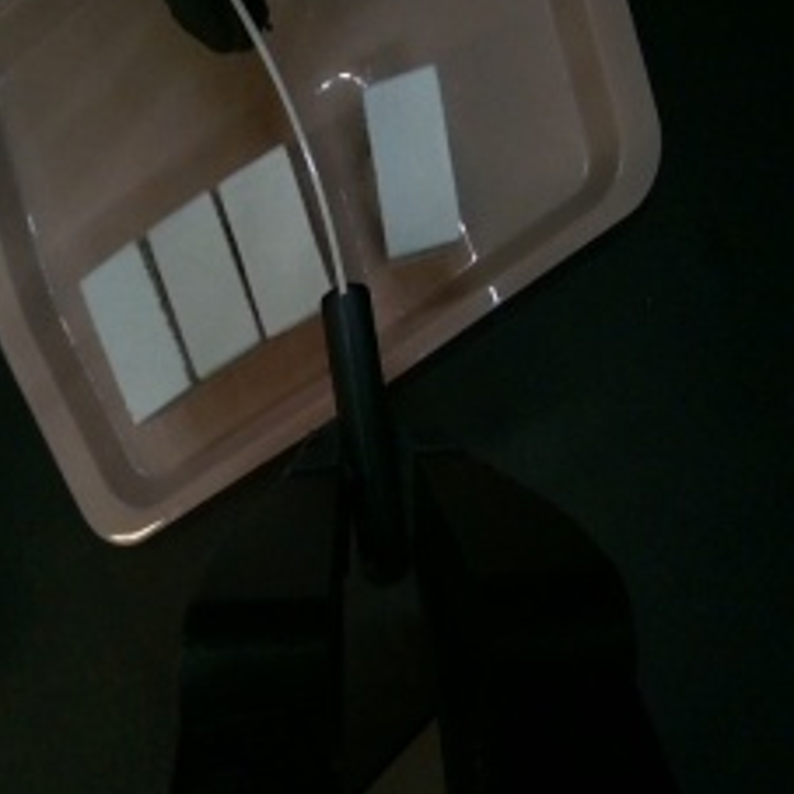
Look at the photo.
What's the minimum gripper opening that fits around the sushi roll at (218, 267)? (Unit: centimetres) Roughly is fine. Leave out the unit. 2
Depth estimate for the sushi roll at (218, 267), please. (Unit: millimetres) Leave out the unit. 146
